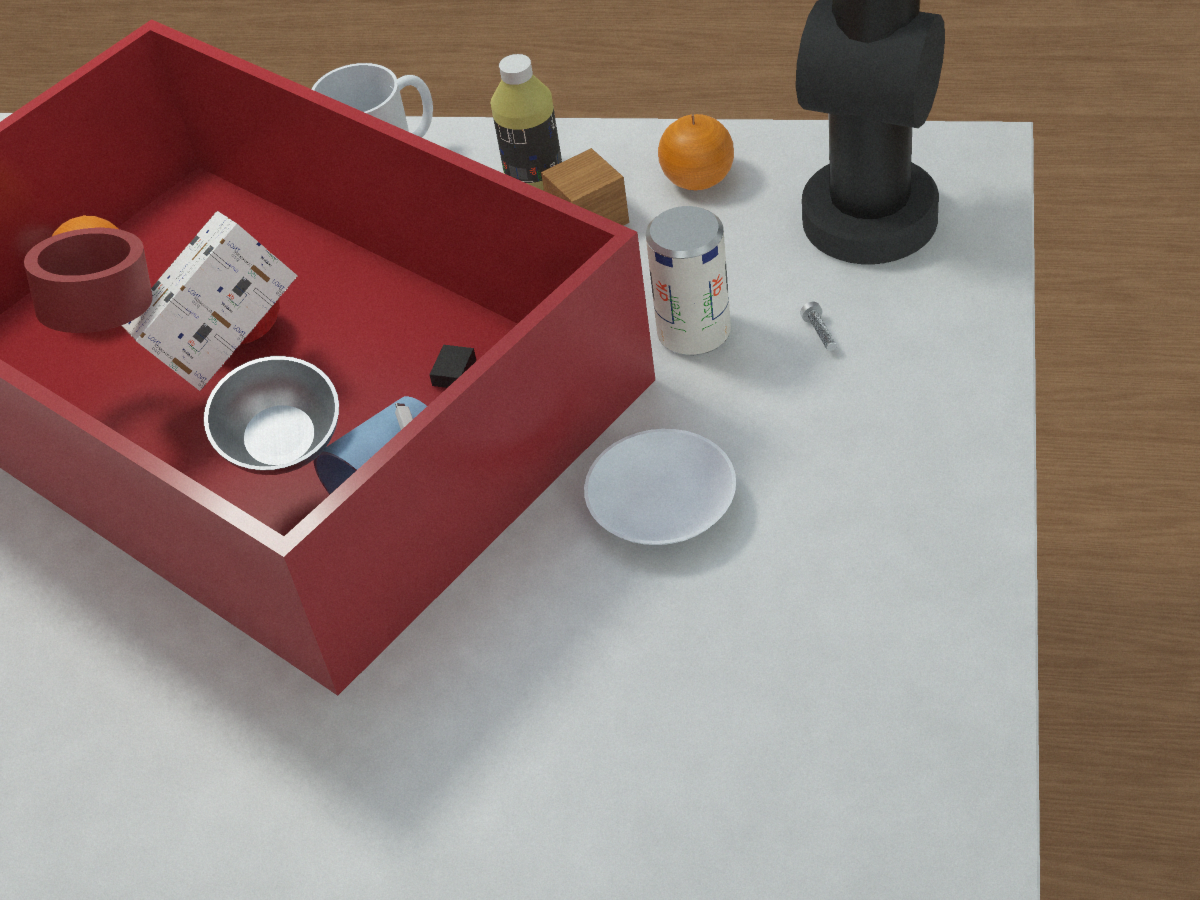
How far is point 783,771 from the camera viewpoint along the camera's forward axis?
4.050 feet

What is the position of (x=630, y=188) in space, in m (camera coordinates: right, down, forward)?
(0.030, -0.256, 1.693)

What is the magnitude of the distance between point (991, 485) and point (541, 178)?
56.0cm

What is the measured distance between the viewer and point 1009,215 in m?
1.606

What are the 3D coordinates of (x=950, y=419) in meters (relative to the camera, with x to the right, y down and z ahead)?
(0.292, -0.025, 1.443)

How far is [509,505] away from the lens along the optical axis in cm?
140.5

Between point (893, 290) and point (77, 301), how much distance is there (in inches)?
27.79

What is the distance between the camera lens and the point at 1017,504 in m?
1.375

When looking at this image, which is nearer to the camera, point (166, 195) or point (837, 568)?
point (837, 568)

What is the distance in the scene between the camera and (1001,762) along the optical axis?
1.220 meters

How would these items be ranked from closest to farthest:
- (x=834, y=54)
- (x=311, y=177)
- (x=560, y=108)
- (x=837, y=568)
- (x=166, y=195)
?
(x=837, y=568) < (x=834, y=54) < (x=311, y=177) < (x=166, y=195) < (x=560, y=108)

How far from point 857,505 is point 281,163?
2.186ft

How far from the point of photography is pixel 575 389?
1412 mm

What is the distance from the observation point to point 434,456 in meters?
1.292

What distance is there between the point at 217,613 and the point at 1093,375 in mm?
1487

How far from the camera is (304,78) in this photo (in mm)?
3164

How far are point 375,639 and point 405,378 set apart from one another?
29.9 cm

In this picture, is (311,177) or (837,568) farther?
(311,177)

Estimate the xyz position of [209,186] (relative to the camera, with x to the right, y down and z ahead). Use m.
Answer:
(-0.398, -0.269, 1.764)

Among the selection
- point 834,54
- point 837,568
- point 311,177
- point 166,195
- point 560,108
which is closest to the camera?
point 837,568

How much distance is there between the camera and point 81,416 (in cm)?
131.4

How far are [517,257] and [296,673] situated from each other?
411mm
